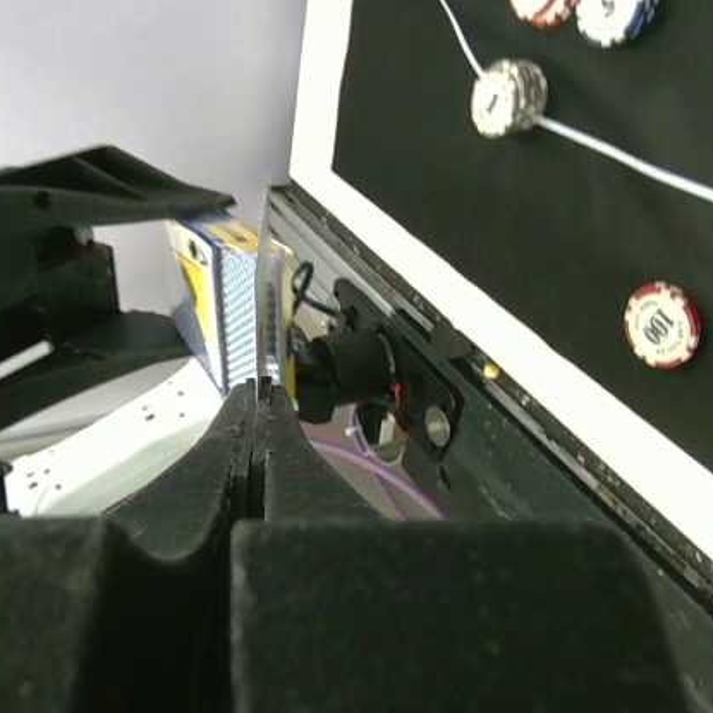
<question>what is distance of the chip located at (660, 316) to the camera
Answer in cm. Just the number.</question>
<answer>33.3</answer>
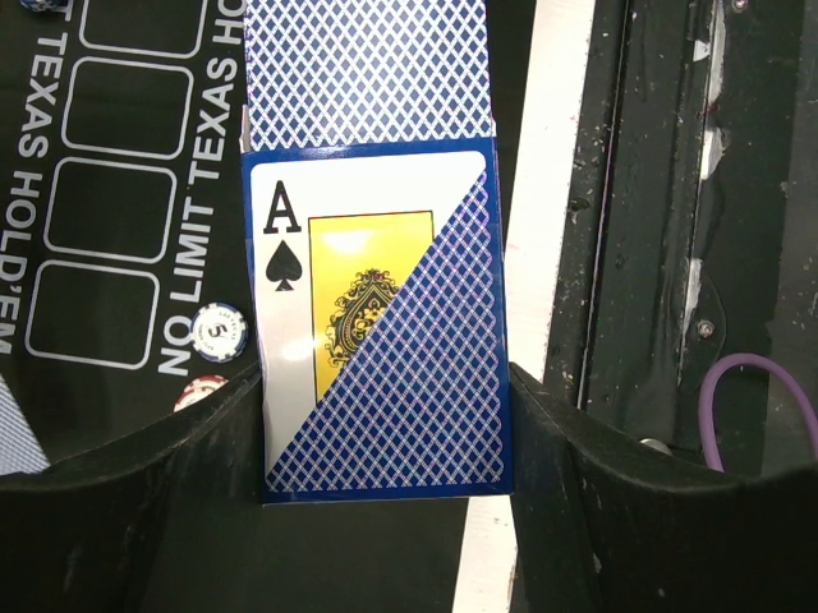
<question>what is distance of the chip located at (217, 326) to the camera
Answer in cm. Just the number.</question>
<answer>35.0</answer>
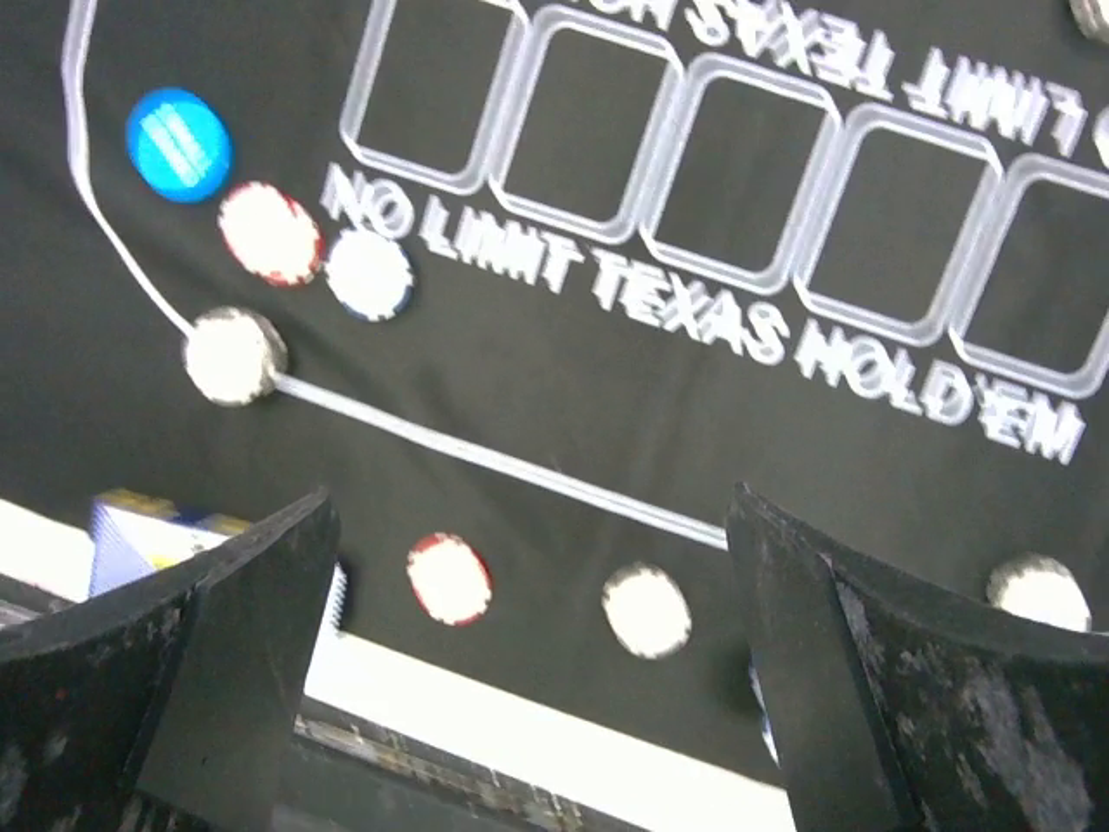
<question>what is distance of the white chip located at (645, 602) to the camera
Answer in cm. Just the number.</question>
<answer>34.6</answer>
